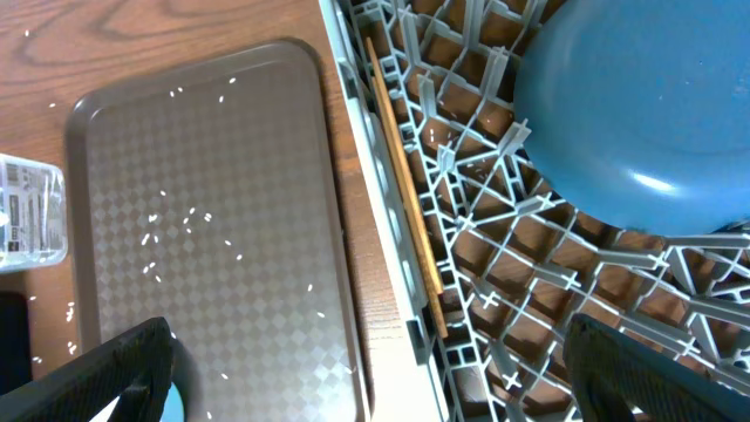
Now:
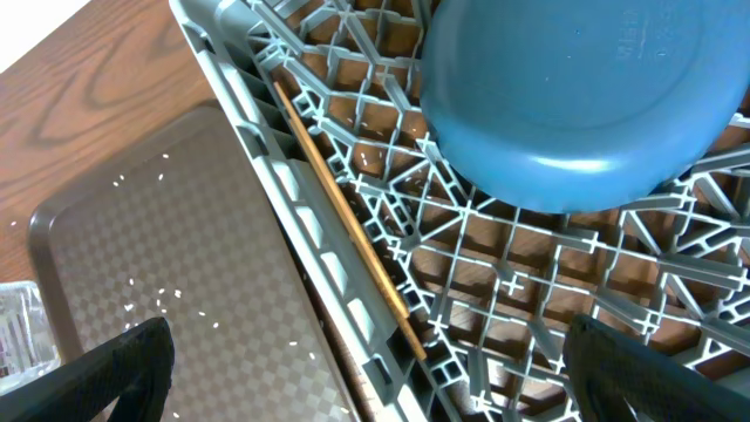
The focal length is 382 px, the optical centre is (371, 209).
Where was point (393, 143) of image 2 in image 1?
[469, 127]
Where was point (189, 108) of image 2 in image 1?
[268, 40]
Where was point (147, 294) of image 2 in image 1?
[175, 210]
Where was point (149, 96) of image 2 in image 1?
[229, 18]
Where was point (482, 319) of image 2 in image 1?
[506, 314]
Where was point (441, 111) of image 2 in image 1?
[541, 106]
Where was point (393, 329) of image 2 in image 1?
[426, 301]
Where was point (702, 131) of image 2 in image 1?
out of view
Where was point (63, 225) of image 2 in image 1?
[106, 121]
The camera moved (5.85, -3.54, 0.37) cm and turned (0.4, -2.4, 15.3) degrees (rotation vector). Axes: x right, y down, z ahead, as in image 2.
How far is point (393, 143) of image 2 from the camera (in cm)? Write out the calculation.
In image 1: (469, 127)
Lens distortion: small
Without the rotation = (469, 127) rotated by (-0.4, 2.4, -15.3) degrees = (461, 104)
Shift in x = 461 - 393 = 68 px
Pixels from centre = 461 - 371 = 90 px
Depth = (focal length × move right - pixels from centre × move ahead) / shift = (382 × 5.85 - 90 × 0.37) / 68 = (2234.7 - 33.3) / 68 = 2201.4 / 68 = 32.4 cm
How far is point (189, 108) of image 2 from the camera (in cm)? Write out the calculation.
In image 1: (268, 40)
Lens distortion: small
Without the rotation = (268, 40) rotated by (-0.4, 2.4, -15.3) degrees = (245, 76)
Shift in x = 245 - 189 = 56 px
Pixels from centre = 245 - 371 = -126 px
Depth = (focal length × move right - pixels from centre × move ahead) / shift = (382 × 5.85 - (-126) × 0.37) / 56 = (2234.7 - (-46.62)) / 56 = 2281.32 / 56 = 40.7 cm
